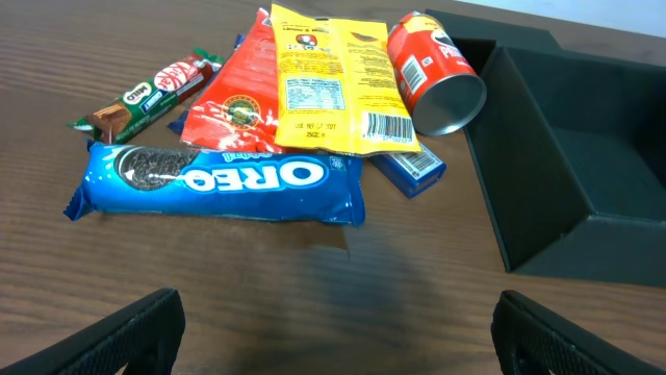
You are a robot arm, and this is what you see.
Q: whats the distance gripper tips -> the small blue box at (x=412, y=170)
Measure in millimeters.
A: 184 mm
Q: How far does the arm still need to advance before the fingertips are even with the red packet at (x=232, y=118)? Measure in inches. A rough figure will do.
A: 7 in
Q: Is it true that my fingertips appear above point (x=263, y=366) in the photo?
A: yes
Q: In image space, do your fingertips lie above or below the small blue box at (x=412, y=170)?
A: below
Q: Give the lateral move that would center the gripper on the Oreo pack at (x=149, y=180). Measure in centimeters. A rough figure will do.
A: left 11 cm
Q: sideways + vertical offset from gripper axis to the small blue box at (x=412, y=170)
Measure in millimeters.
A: right 60 mm, down 31 mm
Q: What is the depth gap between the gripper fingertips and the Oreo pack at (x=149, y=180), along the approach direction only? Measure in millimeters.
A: 112 mm
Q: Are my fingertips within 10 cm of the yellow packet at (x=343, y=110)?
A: no
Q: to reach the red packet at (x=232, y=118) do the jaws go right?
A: no
